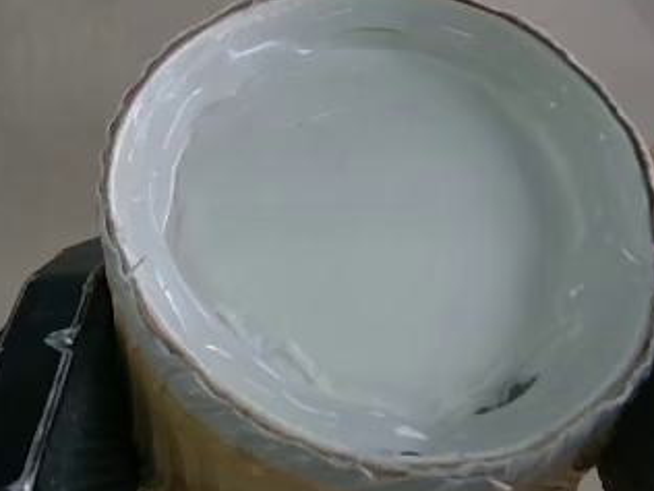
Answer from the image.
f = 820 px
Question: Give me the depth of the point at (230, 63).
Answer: I'd estimate 78 mm.

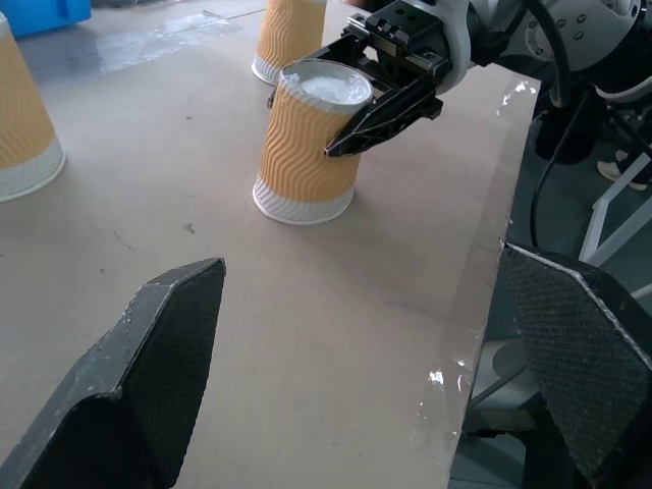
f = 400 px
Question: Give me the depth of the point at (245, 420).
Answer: I'd estimate 171 mm.

